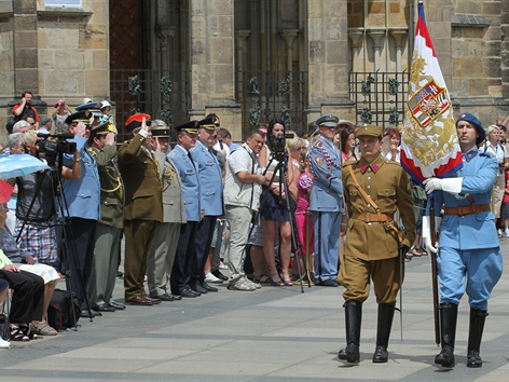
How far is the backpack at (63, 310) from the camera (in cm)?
1357.8
